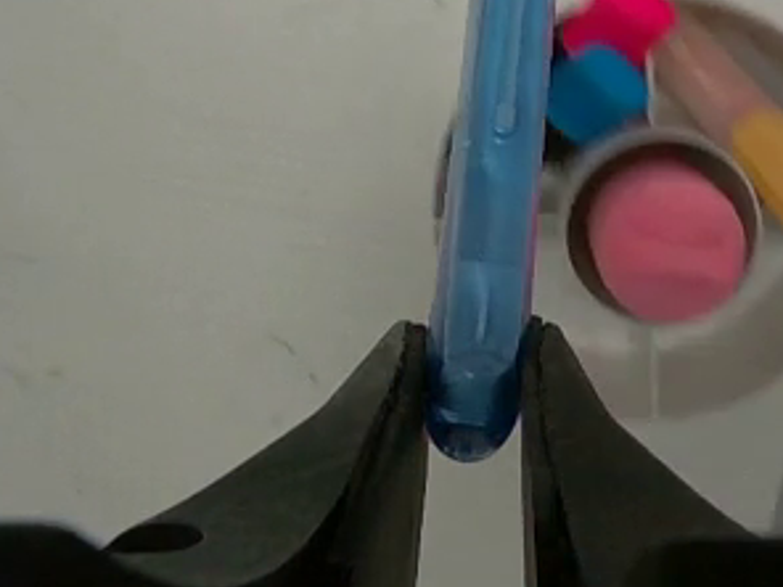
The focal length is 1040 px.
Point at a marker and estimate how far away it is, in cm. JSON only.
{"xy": [482, 292], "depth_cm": 13.4}
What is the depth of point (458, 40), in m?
0.428
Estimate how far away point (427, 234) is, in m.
0.445
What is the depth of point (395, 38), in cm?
42.8
